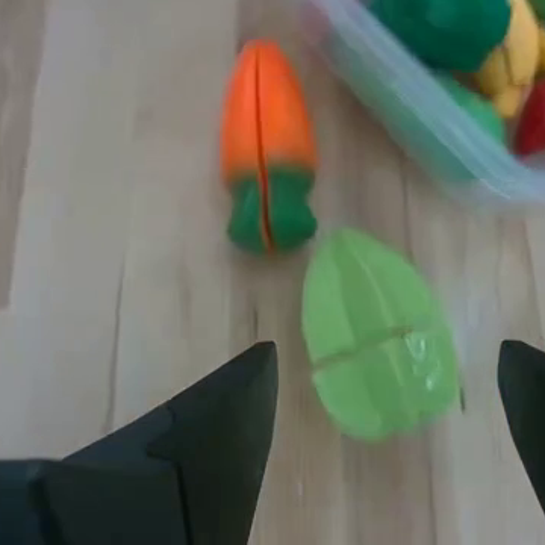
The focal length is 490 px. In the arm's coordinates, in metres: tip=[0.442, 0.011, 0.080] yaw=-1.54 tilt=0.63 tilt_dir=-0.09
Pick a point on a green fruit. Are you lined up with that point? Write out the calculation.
Green fruit: pixel (376, 326)
Spot straight below the gripper: (358, 376)
Gap right in the picture ≈ 0.007 m
Gap up in the picture ≈ 0.017 m
Picture right, in the arm's axes = (cos(yaw), sin(yaw)) = (cos(-1.54), sin(-1.54)) = (0.031, -1.000)
Picture up, in the arm's axes = (-sin(yaw), cos(yaw)) = (1.000, 0.031)
Move = gap right × picture right + gap up × picture up = 0.007 × (0.031, -1.000) + 0.017 × (1.000, 0.031) = (0.017, -0.006) m
Target = tip + move = (0.442, 0.011) + (0.017, -0.006) = (0.459, 0.005) m
Length of the move = √(0.017² + (-0.006)²) = 0.018 m
Lined up (within 0.02 m)? 0.018 < 0.02, so yes
